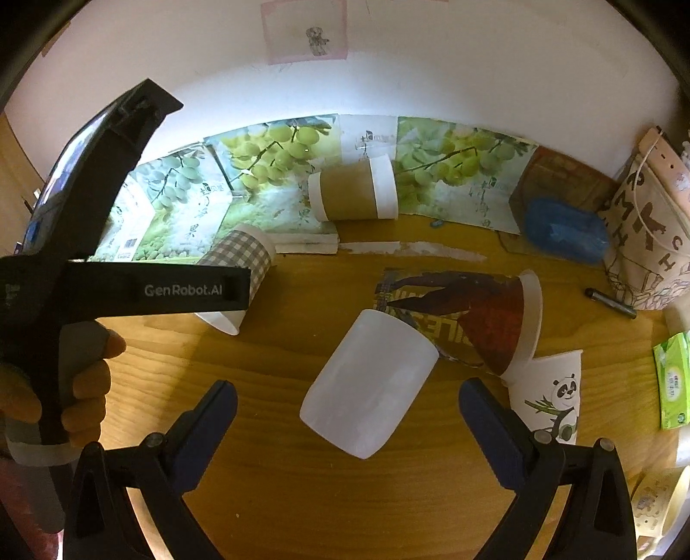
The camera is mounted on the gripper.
What's the camera's distance to the brown-sleeved white paper cup seen at (354, 194)? -> 22.8 cm.
From this vantage point, how far off is the plain frosted white plastic cup seen at (369, 384)? -> 15.4 cm.
I'm curious how wide the plain frosted white plastic cup seen at (369, 384) is. -> 6.1 cm.
closer one? the wooden table seen at (302, 496) / the panda drawing seen at (552, 396) -> The panda drawing.
